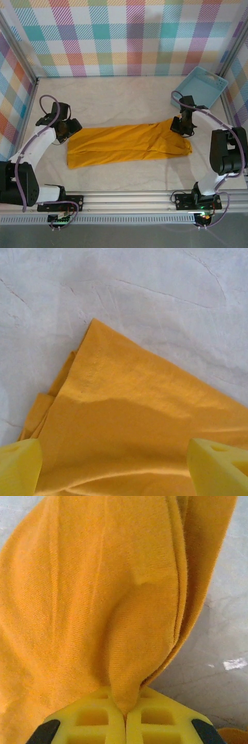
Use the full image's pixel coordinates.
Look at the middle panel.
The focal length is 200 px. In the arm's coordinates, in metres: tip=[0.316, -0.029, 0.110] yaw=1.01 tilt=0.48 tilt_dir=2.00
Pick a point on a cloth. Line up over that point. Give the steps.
Cloth: pixel (147, 429)
Where the gripper would land: (85, 406)
Gap right in the picture ≈ 0.059 m
Gap up in the picture ≈ -0.024 m
Picture right, in the arm's axes = (cos(yaw), sin(yaw)) = (cos(1.01), sin(1.01)) = (0.532, 0.847)
Picture up, in the arm's axes = (-sin(yaw), cos(yaw)) = (-0.847, 0.532)
Move = gap right × picture right + gap up × picture up = 0.059 × (0.532, 0.847) + (-0.024) × (-0.847, 0.532) = (0.052, 0.037) m
Target = tip + move = (0.316, -0.029) + (0.052, 0.037) = (0.368, 0.008) m
Length of the move = √(0.052² + 0.037²) = 0.064 m
Lined up to begin with (within 0.02 m)? 0.064 ≥ 0.02, so no
